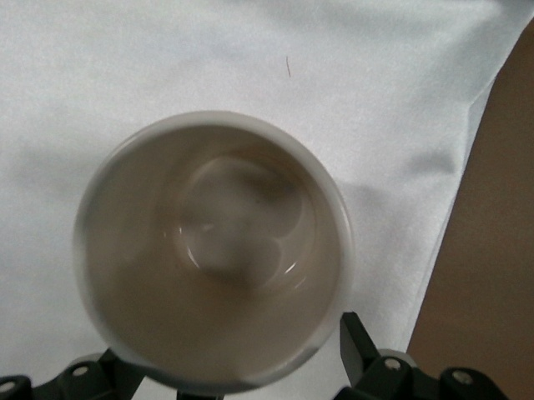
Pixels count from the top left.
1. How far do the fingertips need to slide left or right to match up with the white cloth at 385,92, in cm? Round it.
About 8 centimeters right.
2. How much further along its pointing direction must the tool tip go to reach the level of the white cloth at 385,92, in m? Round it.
Estimated 0.03 meters.
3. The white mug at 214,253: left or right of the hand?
Looks like left.
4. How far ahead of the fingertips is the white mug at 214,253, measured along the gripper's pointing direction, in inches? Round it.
1 inch in the pointing direction.
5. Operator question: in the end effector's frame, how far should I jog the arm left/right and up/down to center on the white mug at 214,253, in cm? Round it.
Move 2 centimeters left and 3 centimeters up.
